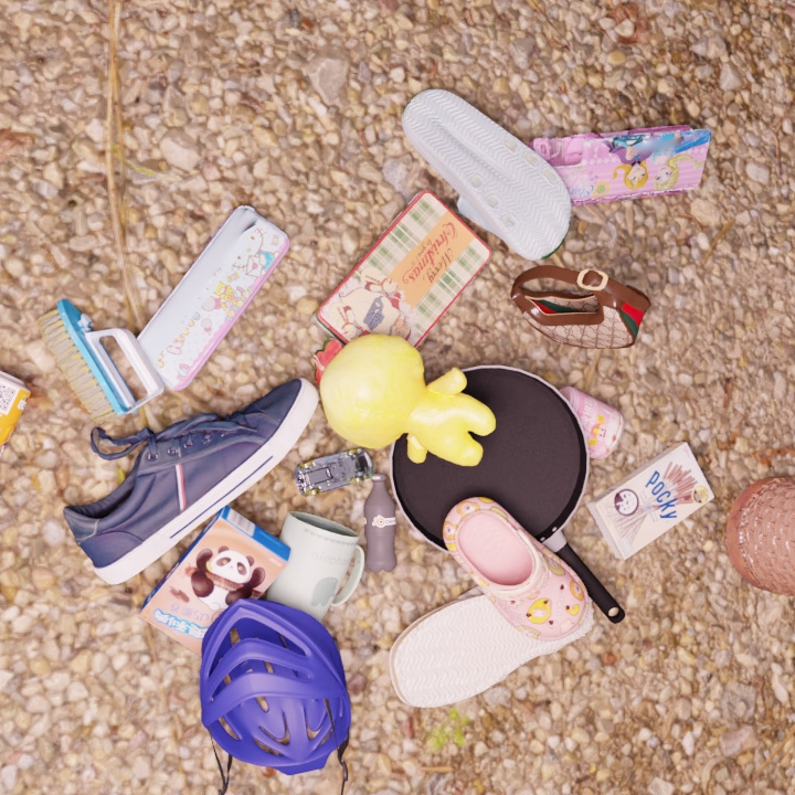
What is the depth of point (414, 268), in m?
1.133
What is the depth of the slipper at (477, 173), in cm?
118.5
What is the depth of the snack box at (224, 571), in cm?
105.5
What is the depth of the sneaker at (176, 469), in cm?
105.1
